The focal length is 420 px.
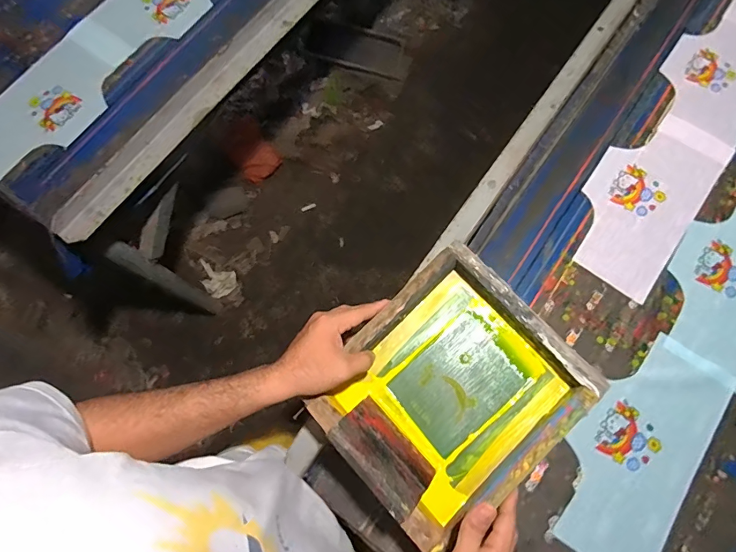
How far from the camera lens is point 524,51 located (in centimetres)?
222.7

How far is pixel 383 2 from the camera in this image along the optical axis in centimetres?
200.3

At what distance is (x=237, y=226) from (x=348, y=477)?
124.9 centimetres

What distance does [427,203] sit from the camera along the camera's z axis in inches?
67.40

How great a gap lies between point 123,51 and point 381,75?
1280 millimetres

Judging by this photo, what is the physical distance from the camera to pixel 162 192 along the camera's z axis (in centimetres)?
90.8

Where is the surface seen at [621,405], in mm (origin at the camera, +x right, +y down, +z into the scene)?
(357, 183, 598)

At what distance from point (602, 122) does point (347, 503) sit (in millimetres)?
728

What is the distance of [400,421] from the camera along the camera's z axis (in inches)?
20.93

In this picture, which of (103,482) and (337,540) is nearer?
(103,482)

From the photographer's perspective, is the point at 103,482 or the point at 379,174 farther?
the point at 379,174

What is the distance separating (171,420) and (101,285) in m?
1.43

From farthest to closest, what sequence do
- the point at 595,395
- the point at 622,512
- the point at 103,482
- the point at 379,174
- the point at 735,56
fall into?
the point at 379,174
the point at 735,56
the point at 622,512
the point at 595,395
the point at 103,482

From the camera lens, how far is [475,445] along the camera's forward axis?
1.688 feet

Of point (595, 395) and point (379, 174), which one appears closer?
point (595, 395)

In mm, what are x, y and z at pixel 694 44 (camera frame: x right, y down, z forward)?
(581, -412, 753)

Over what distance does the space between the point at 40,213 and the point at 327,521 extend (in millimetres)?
655

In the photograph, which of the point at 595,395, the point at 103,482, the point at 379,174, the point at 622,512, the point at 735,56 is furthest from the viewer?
the point at 379,174

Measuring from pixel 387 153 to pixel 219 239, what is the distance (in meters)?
0.74

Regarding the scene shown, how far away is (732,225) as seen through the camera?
2.172ft

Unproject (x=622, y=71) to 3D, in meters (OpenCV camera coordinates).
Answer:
(0.448, -0.361, 0.744)

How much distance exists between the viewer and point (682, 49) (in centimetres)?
75.2

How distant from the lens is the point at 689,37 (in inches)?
29.88
